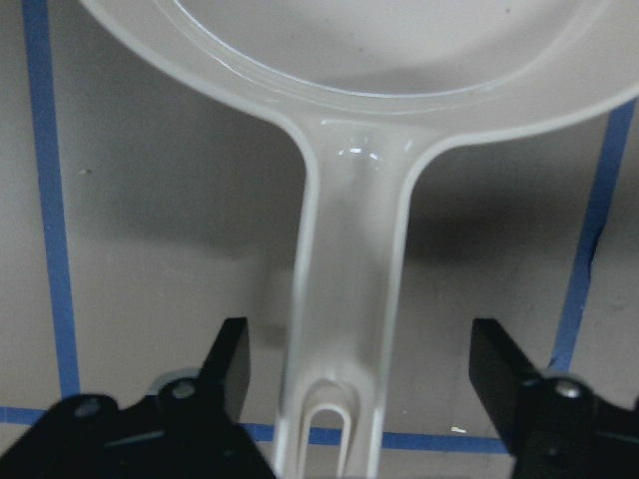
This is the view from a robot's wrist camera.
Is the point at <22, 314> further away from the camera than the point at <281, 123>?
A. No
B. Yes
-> B
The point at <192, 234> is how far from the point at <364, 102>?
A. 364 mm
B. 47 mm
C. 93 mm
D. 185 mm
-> C
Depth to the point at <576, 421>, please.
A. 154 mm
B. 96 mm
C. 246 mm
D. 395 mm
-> B
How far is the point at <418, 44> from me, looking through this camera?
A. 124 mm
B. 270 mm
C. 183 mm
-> C
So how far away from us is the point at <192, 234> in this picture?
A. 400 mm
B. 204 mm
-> B
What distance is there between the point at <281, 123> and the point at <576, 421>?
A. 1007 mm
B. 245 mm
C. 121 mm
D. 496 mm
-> C
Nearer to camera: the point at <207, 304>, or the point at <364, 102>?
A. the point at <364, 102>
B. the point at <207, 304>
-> A
